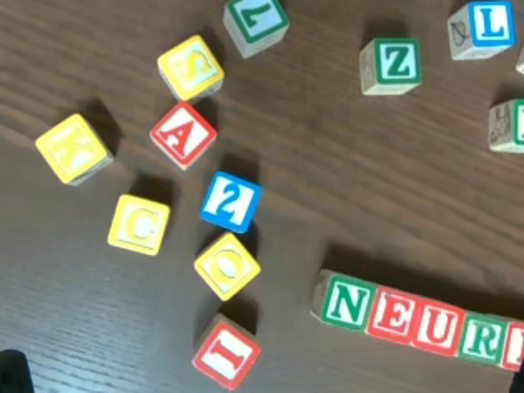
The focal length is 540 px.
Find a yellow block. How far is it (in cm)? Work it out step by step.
Location: (140, 217)
Edges: (131, 251), (146, 199)
Size in pixels = sqrt((146 - 131)^2 + (251 - 199)^2) = 54 px
Real size: about 3.1 cm
Depth = focal length * real size / size in pixels = 540 * 3.1 / 54 = 31.0 cm
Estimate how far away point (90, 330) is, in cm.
33.6
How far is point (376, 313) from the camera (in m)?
0.330
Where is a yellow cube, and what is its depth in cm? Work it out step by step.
Location: (225, 265)
Edges: (209, 246), (244, 286)
Size in pixels = sqrt((244 - 209)^2 + (286 - 246)^2) = 53 px
Real size: about 3.1 cm
Depth = focal length * real size / size in pixels = 540 * 3.1 / 53 = 31.6 cm
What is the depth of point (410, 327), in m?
0.333
